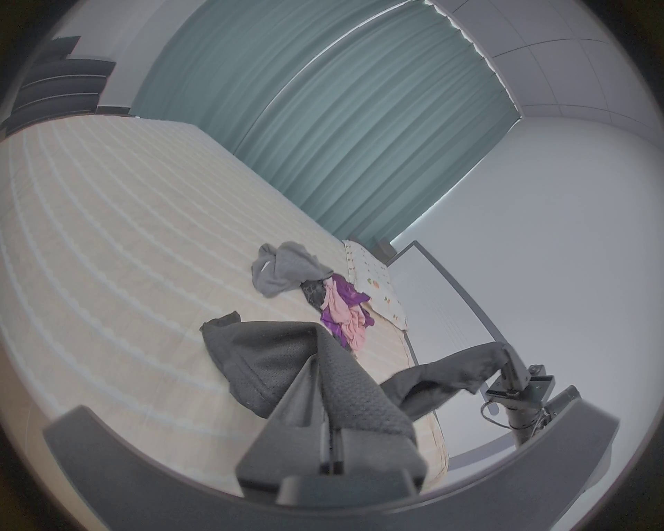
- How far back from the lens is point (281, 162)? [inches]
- About 55.0 inches.
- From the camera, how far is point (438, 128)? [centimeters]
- About 121.8 centimeters.
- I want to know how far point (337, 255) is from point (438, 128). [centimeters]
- About 149.1 centimeters.
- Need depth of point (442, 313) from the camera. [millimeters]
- About 890 millimeters.
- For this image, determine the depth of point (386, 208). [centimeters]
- About 164.8 centimeters.
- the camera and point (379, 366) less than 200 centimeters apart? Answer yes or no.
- Yes.
